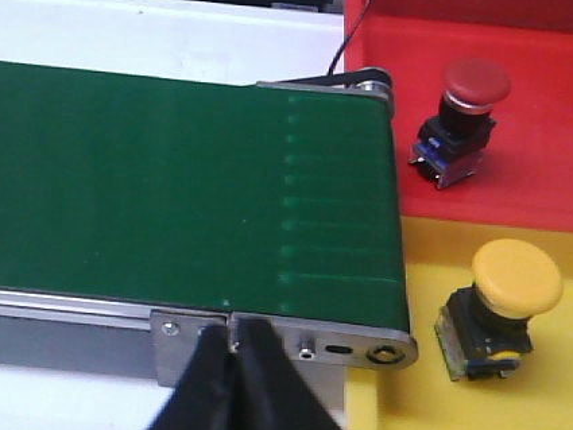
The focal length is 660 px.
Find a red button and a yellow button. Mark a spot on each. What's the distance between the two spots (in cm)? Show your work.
Red button: pixel (479, 81), depth: about 36.8 cm
Yellow button: pixel (518, 279), depth: about 28.6 cm
Gap in the image plane: about 10.0 cm
Depth gap = 36.8 - 28.6 = 8.2 cm
Total distance = sqrt(gap in the image plane^2 + depth gap^2) = sqrt(10.0^2 + 8.2^2) = 12.9 cm
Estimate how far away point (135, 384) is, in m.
0.331
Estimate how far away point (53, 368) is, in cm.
33.3
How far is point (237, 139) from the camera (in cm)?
34.6
